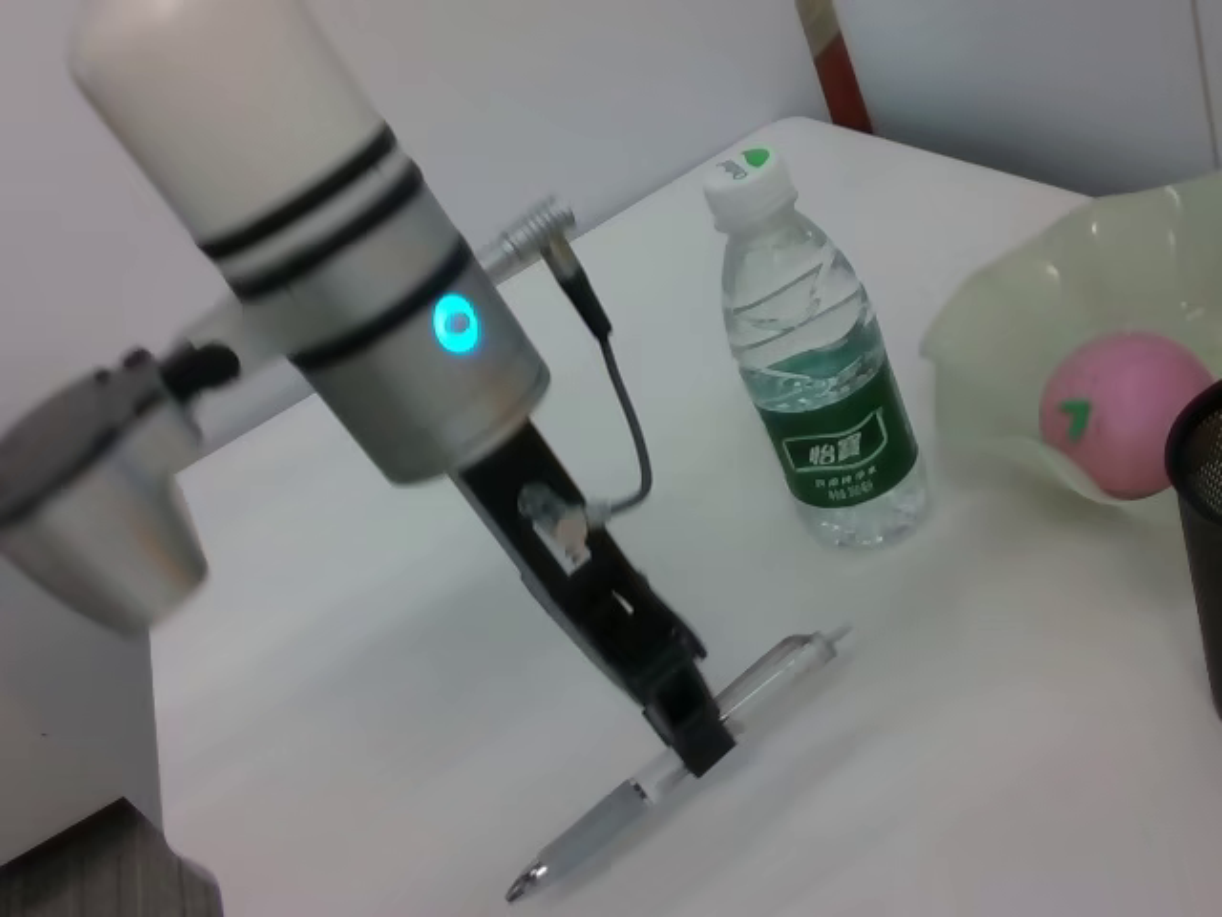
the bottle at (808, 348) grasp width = 5.8 cm
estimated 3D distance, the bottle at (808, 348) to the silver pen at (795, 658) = 12.1 cm
